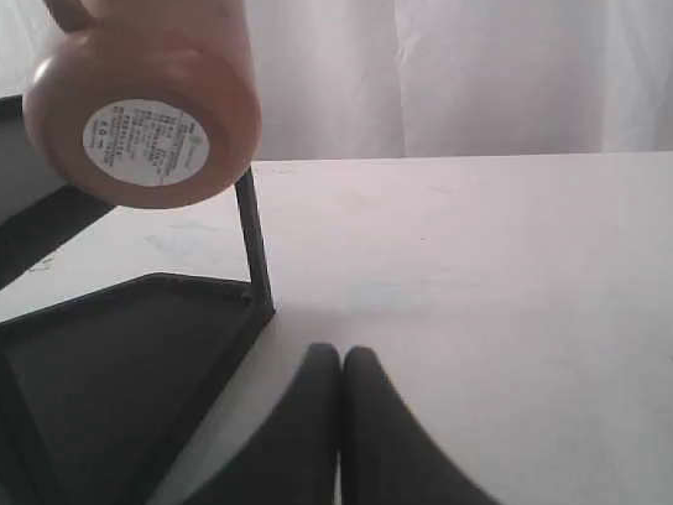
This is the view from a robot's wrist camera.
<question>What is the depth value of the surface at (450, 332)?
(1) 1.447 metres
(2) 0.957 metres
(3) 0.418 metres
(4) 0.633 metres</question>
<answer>3</answer>
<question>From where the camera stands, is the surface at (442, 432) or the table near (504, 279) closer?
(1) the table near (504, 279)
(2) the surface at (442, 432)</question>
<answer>2</answer>
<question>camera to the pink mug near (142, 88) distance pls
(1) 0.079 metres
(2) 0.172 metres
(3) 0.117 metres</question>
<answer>2</answer>
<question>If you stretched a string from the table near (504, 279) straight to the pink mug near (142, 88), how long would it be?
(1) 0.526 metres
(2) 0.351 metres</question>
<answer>2</answer>
